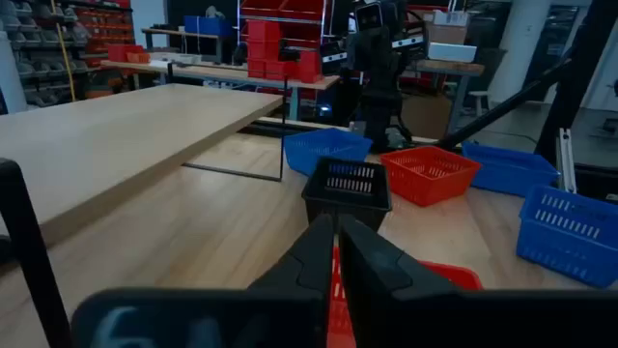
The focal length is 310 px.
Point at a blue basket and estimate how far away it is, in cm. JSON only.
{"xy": [324, 145], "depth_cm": 66.8}
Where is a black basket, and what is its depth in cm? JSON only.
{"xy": [346, 188], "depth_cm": 52.4}
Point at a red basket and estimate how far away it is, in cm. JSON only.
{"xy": [426, 162], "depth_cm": 61.9}
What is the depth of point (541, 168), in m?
0.586
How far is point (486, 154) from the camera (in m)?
0.644
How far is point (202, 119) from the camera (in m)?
0.335
